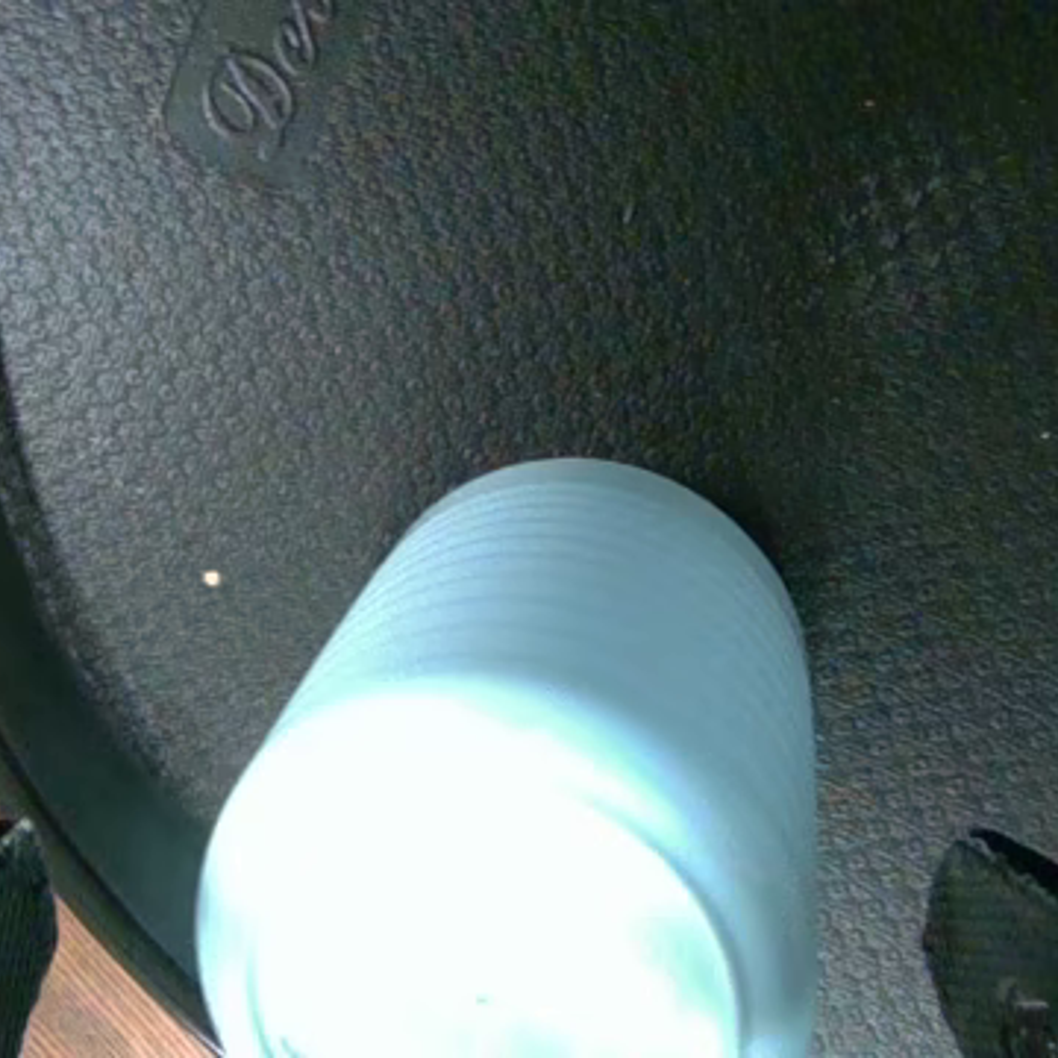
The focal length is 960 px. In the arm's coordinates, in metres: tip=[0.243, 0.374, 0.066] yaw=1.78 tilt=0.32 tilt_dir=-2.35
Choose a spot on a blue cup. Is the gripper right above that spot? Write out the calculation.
Blue cup: at (530, 794)
Spot straight below the gripper: (489, 875)
Error right in the picture ≈ 0.006 m
Error up in the picture ≈ 0.015 m
Picture right, in the arm's axes = (cos(yaw), sin(yaw)) = (cos(1.78), sin(1.78)) = (-0.208, 0.978)
Picture up, in the arm's axes = (-sin(yaw), cos(yaw)) = (-0.978, -0.208)
Move = error right * picture right + error up * picture up = 0.006 * (-0.208, 0.978) + 0.015 * (-0.978, -0.208) = (-0.016, 0.003) m
New position = tip + move = (0.243, 0.374) + (-0.016, 0.003) = (0.227, 0.377) m
Length of the move = sqrt((-0.016)^2 + 0.003^2) = 0.016 m
Lined up (within 0.02 m)? 0.016 < 0.02, so yes
